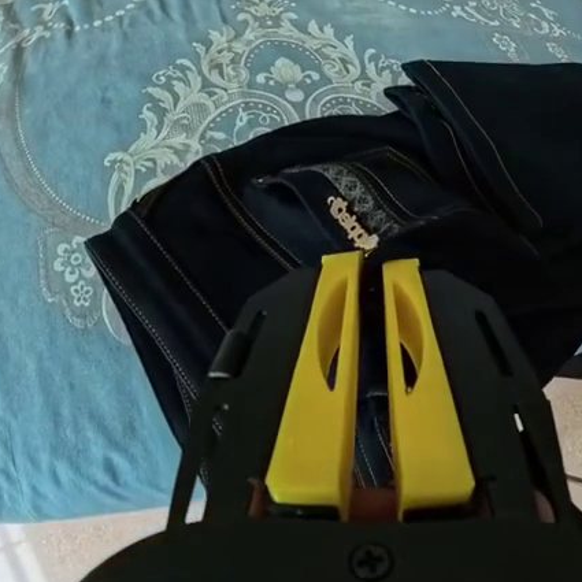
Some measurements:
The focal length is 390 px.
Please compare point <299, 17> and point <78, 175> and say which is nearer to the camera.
point <78, 175>

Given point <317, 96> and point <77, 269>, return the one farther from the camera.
point <317, 96>

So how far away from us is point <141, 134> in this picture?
355 mm

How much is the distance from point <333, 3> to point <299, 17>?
60 mm

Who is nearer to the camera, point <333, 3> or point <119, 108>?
point <119, 108>

